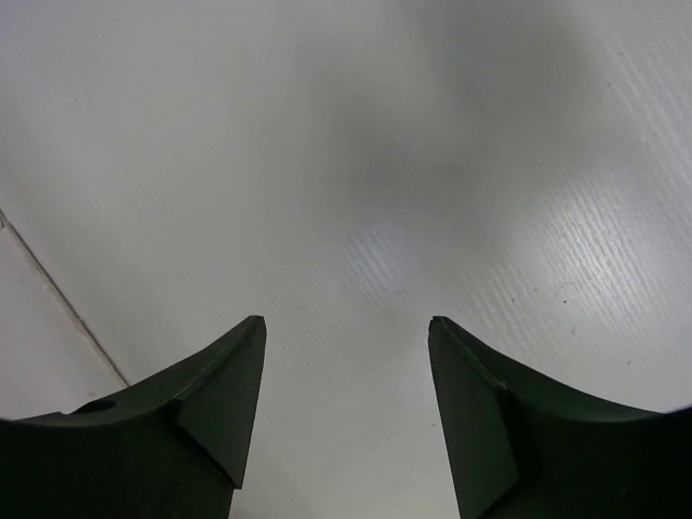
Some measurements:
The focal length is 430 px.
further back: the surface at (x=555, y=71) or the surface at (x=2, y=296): the surface at (x=2, y=296)
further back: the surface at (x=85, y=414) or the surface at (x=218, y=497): the surface at (x=218, y=497)
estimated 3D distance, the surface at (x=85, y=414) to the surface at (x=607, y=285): 23.0cm
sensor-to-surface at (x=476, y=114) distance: 21.3cm
